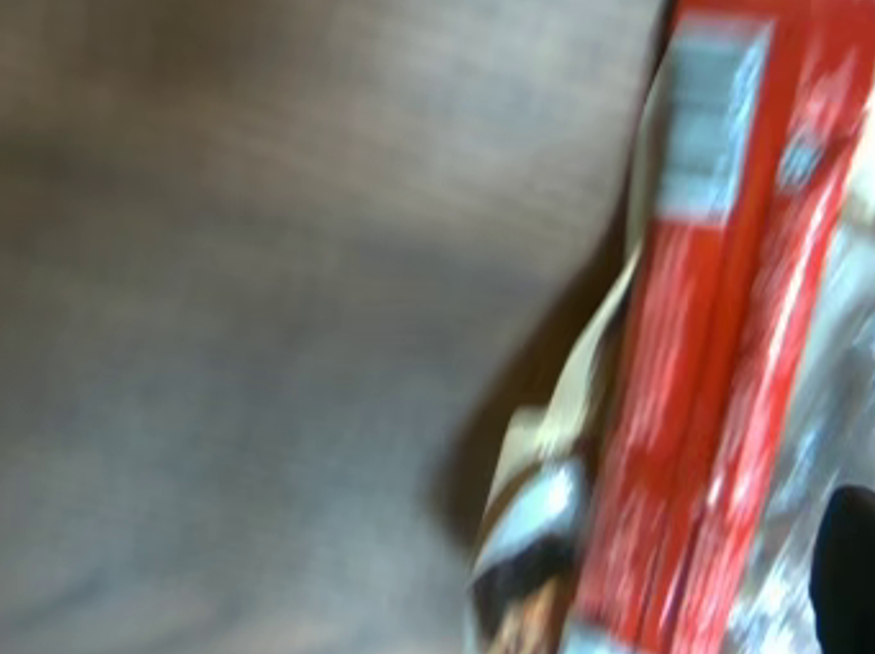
> Figure out the length of the small barcode. Use inches.
1.4 inches
